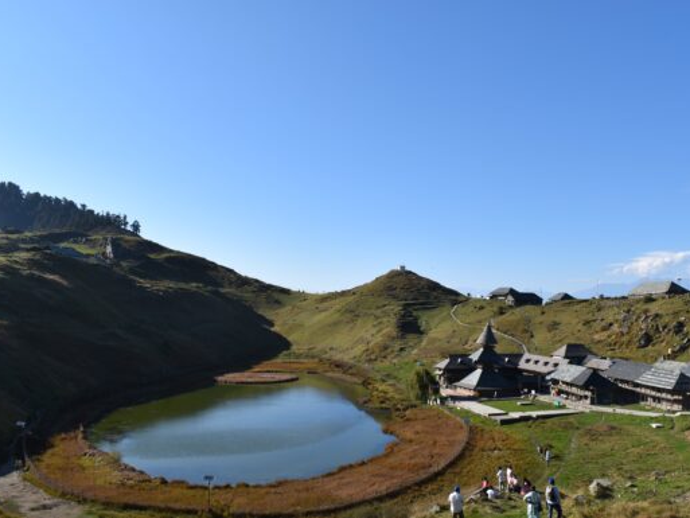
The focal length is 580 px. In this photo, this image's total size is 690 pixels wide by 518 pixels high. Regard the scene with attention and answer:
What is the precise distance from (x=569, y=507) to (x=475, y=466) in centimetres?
2499

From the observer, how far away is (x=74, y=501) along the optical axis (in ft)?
165

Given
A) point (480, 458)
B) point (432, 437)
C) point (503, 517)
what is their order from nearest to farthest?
point (503, 517)
point (480, 458)
point (432, 437)

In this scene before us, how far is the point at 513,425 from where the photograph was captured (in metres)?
68.7

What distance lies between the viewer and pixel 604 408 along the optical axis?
74.4m

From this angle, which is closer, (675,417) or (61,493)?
(61,493)

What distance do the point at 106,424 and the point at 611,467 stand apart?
6329cm

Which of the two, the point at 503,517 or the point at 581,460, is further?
the point at 581,460

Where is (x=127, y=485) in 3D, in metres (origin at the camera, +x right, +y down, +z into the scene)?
(-19.15, 20.00, 53.04)

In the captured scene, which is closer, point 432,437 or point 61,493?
point 61,493

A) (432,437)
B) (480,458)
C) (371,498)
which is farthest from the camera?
(432,437)

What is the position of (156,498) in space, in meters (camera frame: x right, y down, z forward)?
(-15.43, 19.77, 49.29)

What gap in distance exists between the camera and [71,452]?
213ft

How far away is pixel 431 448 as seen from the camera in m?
61.8

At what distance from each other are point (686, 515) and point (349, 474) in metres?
34.7

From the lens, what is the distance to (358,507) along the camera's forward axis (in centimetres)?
4559

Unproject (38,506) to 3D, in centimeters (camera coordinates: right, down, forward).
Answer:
(-2464, 2000, 4899)

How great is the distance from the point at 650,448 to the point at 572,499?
961 inches

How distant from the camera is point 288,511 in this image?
1798 inches

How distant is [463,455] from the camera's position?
58.0 metres

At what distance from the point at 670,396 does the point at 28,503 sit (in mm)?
70366

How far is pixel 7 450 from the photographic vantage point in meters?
66.0

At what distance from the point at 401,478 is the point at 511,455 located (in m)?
12.1
